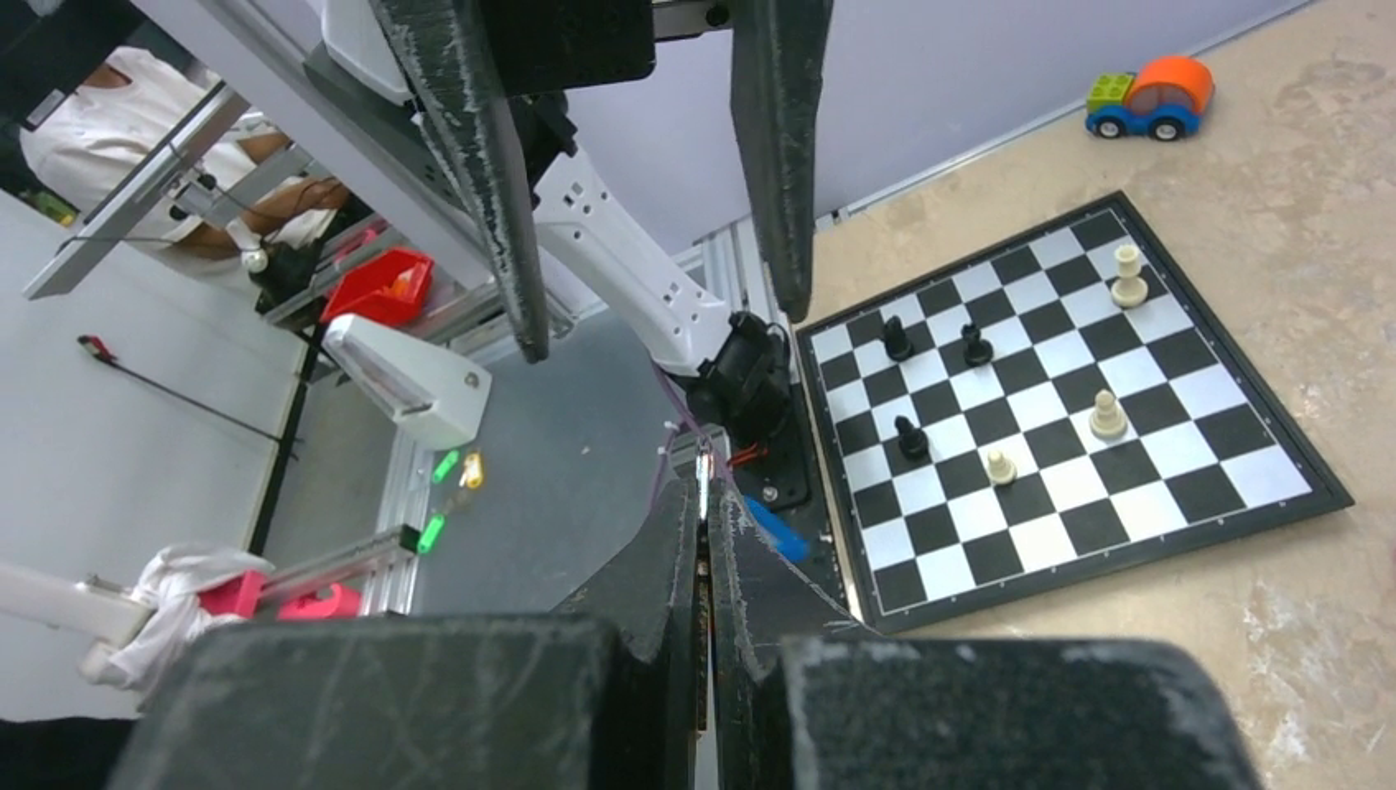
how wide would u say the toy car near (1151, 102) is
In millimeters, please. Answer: Roughly 62 mm
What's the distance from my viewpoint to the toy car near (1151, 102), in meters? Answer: Roughly 0.638 m
